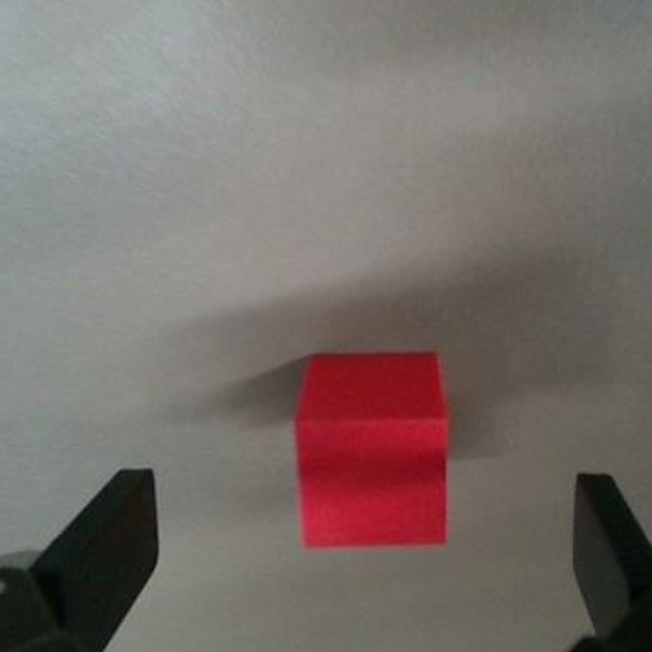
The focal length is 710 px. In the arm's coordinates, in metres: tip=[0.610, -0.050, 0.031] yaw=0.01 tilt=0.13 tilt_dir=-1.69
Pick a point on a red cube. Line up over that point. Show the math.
Red cube: at (375, 454)
Going straight down, the gripper lands at: (364, 517)
Offset right in the picture ≈ 0.003 m
Offset up in the picture ≈ 0.018 m
Picture right, in the arm's axes = (cos(yaw), sin(yaw)) = (cos(0.01), sin(0.01)) = (1.000, 0.010)
Picture up, in the arm's axes = (-sin(yaw), cos(yaw)) = (-0.010, 1.000)
Move = offset right × picture right + offset up × picture up = 0.003 × (1.000, 0.010) + 0.018 × (-0.010, 1.000) = (0.003, 0.018) m
New position = tip + move = (0.610, -0.050) + (0.003, 0.018) = (0.613, -0.032) m
Length of the move = √(0.003² + 0.018²) = 0.018 m
Lined up already (within 0.02 m)? 0.018 < 0.02, so yes
